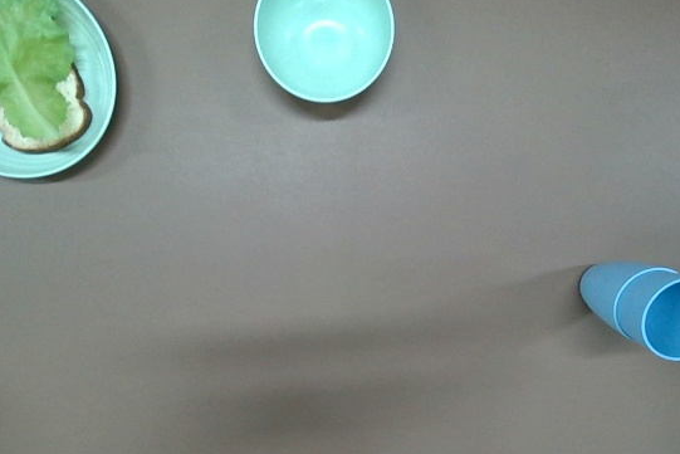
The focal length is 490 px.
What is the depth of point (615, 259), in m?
0.579
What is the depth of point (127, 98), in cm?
51.6
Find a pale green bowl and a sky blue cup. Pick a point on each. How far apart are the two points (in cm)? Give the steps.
Pale green bowl: at (324, 44), depth ≈ 51.2 cm
Sky blue cup: at (674, 313), depth ≈ 50.0 cm
Difference across the image ≈ 46.1 cm
Depth difference = 51.2 - 50.0 = 1.2 cm
Straight-line distance = sqrt(difference across the image^2 + depth difference^2) = sqrt(46.1^2 + 1.2^2) = 46.1 cm
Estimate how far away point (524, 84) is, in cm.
54.1
